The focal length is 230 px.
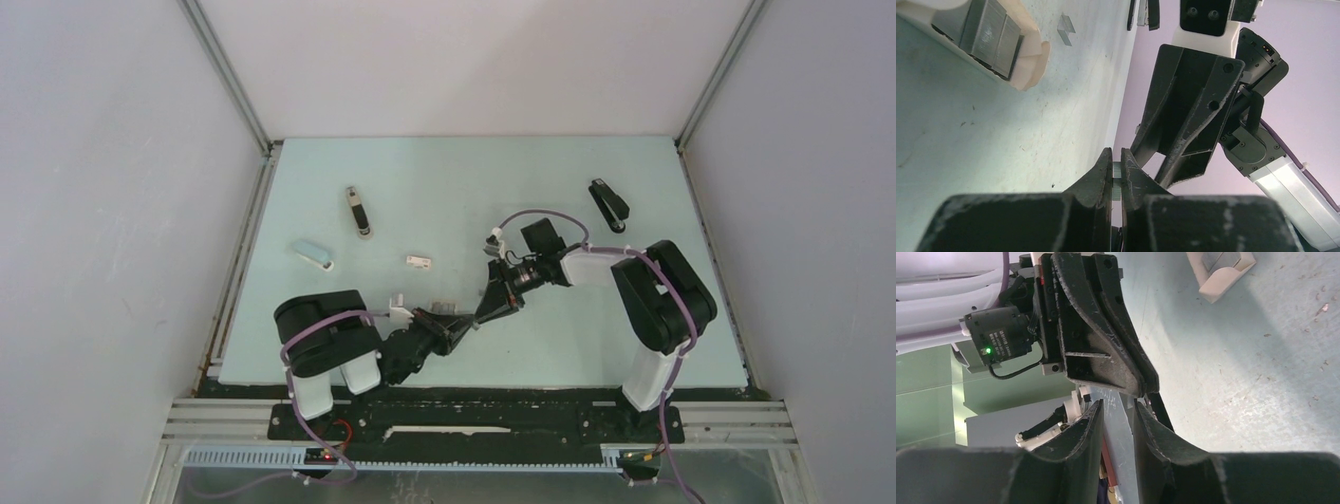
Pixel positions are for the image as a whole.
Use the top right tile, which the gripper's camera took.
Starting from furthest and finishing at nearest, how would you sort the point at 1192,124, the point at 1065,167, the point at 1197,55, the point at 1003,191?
the point at 1065,167
the point at 1197,55
the point at 1192,124
the point at 1003,191

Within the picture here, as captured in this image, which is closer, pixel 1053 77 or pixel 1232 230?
pixel 1232 230

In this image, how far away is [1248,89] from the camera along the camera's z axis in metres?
0.26

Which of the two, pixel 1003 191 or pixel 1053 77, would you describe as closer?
pixel 1003 191

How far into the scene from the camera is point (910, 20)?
65 millimetres

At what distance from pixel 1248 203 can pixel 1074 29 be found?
20.4 cm

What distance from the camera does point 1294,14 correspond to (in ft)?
2.29

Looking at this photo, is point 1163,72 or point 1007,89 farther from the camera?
point 1163,72

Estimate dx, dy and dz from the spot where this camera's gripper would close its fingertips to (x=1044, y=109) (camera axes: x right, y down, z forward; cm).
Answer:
(-5.6, -3.1, 2.5)

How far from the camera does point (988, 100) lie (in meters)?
0.11

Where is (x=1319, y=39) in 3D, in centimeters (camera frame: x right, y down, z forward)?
(61.0, -26.5, 68.0)

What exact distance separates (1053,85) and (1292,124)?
0.78 meters

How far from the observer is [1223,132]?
27.6cm

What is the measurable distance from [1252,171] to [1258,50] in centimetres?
14.7

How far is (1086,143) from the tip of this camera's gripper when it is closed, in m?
0.20

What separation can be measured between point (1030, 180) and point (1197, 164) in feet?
0.46

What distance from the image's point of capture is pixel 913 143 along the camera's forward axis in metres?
0.08

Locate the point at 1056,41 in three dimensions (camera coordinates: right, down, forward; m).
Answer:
(-0.048, -0.066, 0.172)

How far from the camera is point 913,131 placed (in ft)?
0.25

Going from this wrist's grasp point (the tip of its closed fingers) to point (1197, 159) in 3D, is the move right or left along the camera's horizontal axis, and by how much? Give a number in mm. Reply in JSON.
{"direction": "right", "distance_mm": 70}

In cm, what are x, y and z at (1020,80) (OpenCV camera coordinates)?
(-5.0, -2.3, 11.4)

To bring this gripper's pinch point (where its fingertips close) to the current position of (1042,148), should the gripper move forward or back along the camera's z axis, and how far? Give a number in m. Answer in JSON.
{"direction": "forward", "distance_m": 0.036}

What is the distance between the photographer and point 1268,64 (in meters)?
0.24

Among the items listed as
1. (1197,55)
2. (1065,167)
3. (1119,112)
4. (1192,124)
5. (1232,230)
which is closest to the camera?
(1232,230)

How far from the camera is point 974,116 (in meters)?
0.10

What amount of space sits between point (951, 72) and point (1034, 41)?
0.04 metres

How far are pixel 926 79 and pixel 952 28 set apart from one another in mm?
20
